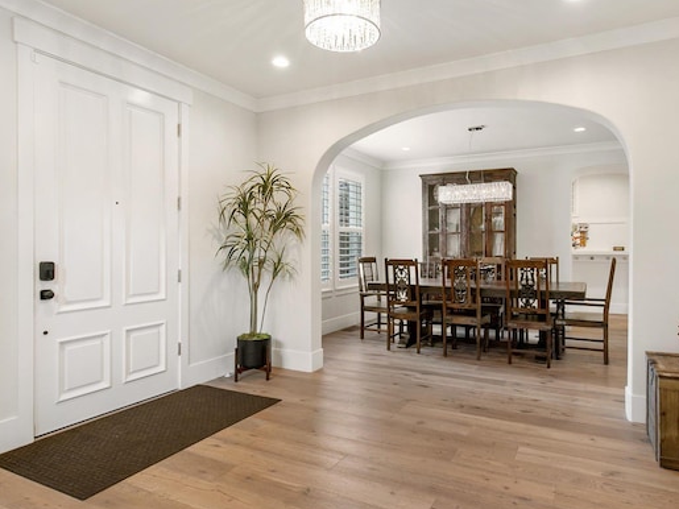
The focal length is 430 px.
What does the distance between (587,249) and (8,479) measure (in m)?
8.30

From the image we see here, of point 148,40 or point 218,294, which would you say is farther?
point 218,294

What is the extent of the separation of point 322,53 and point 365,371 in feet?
9.53

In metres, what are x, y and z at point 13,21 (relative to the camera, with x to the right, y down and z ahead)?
(-1.94, -1.40, 2.71)

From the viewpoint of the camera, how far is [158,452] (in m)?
2.66

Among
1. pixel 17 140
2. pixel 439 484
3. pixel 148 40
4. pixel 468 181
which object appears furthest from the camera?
pixel 468 181

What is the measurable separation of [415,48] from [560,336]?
3592 mm

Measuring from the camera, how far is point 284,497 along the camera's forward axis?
214 cm

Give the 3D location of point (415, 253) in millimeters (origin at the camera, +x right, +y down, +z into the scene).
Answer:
(1388, -15, 7612)

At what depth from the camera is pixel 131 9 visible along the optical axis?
2.87 meters

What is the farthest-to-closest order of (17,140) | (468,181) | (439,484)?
(468,181)
(17,140)
(439,484)

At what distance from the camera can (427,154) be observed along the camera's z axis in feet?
23.4

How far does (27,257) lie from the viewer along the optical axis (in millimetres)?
2783

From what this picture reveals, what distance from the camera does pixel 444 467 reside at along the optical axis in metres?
2.36

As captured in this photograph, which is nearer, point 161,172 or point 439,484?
point 439,484

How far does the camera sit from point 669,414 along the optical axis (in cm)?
225

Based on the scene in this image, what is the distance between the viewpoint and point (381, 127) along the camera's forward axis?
4059mm

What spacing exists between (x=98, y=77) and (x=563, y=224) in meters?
6.30

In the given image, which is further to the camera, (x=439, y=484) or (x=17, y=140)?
(x=17, y=140)

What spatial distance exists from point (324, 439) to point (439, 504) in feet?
3.06

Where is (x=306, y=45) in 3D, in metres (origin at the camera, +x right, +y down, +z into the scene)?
(-0.24, -1.58, 3.25)

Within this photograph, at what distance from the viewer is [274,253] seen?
14.3 feet

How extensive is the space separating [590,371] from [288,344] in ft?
9.87
